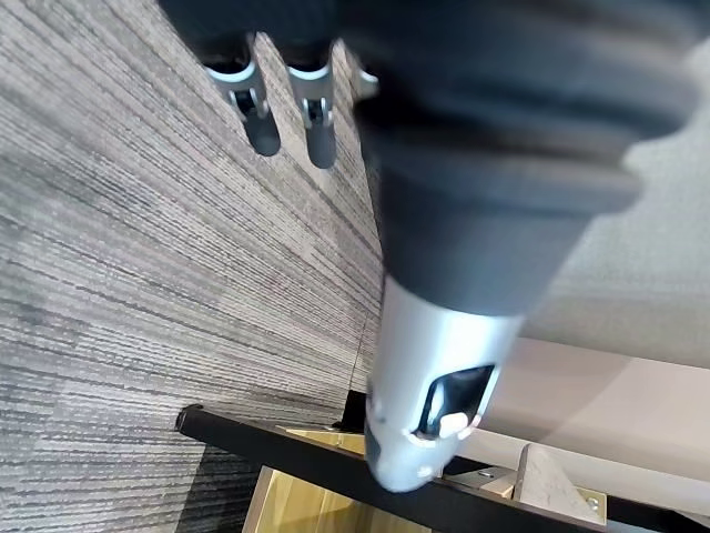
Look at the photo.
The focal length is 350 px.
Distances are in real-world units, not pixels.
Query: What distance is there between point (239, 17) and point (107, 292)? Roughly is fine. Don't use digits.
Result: Thirty-one centimetres.
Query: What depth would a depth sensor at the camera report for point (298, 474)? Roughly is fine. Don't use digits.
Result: Twenty-seven centimetres.
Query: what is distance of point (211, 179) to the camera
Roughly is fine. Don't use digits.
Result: Forty centimetres.
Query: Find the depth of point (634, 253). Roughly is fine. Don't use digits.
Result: Fifty-three centimetres.
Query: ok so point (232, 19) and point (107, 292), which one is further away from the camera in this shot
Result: Point (107, 292).
